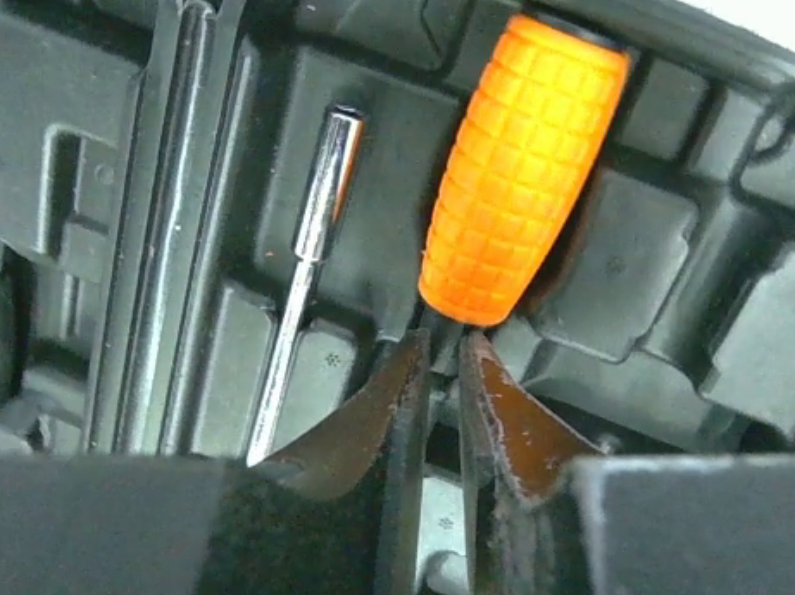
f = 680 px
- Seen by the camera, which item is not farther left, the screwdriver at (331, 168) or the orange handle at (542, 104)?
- the orange handle
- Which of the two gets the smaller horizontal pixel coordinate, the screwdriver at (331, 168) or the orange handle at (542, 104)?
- the screwdriver
